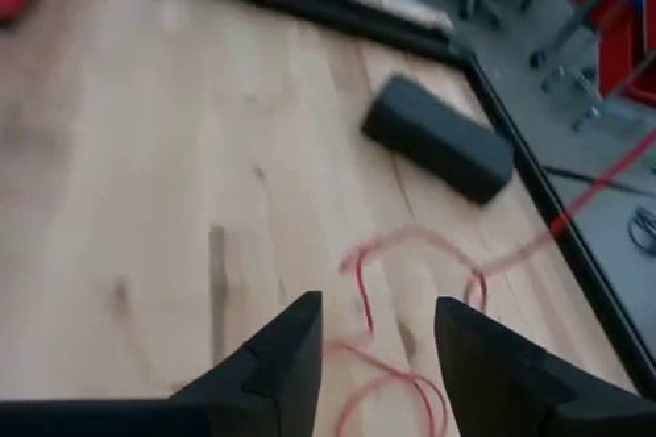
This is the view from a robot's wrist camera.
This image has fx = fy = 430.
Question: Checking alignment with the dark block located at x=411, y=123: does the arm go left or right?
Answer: Right.

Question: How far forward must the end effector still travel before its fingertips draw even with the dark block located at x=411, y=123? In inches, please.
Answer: 12.9 in.

